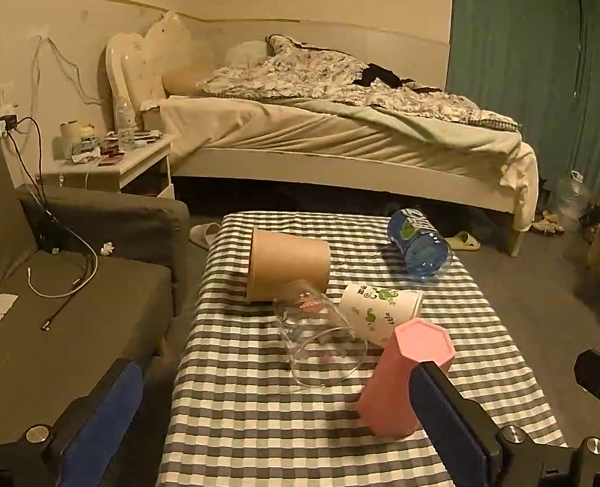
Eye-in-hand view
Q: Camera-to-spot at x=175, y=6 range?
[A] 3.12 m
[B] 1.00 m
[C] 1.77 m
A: C
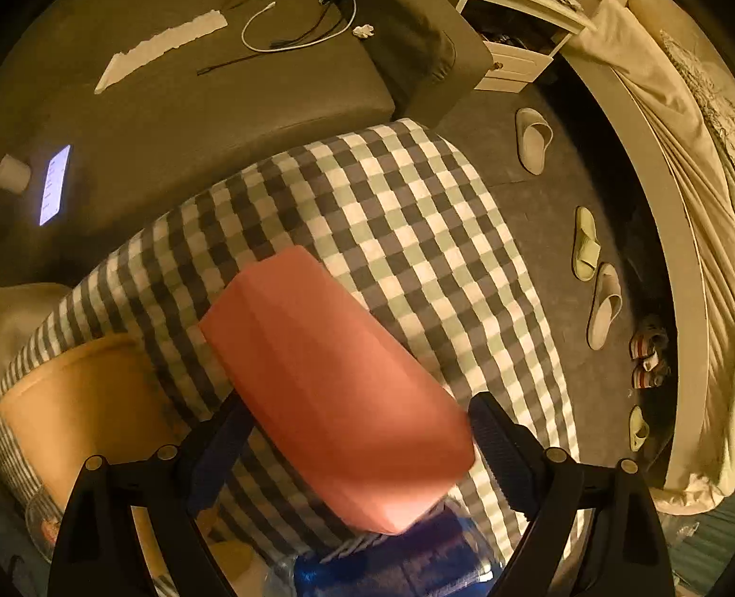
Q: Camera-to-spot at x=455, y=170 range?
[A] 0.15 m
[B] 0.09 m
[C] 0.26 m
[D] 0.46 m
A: A
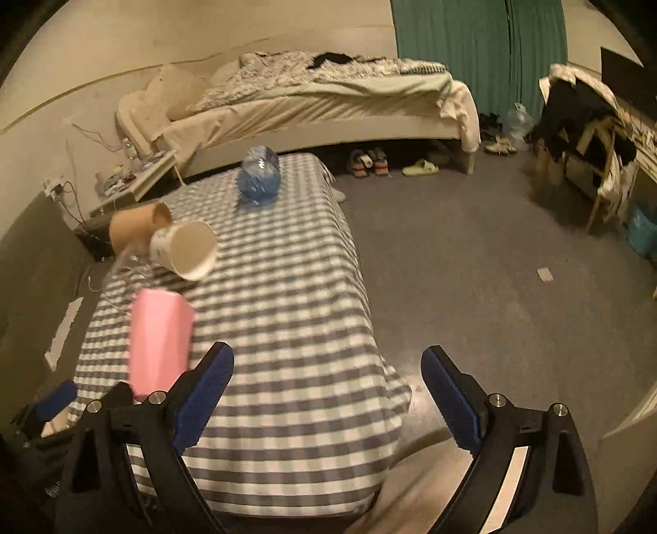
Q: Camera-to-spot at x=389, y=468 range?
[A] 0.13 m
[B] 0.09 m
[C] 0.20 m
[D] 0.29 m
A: A
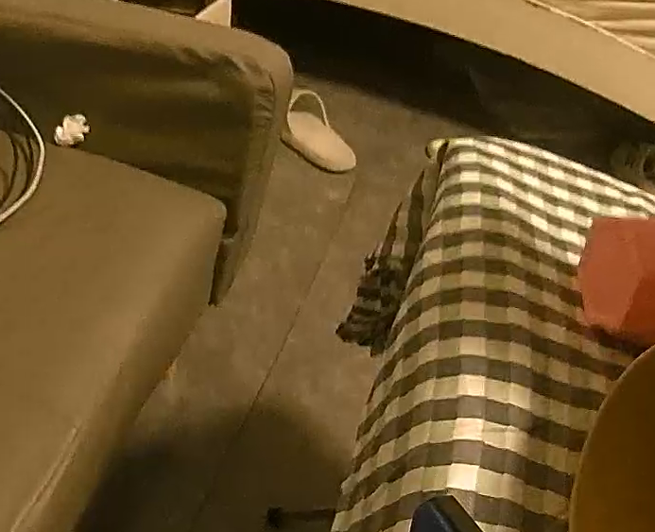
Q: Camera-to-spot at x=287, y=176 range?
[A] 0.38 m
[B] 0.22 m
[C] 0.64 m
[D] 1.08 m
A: D
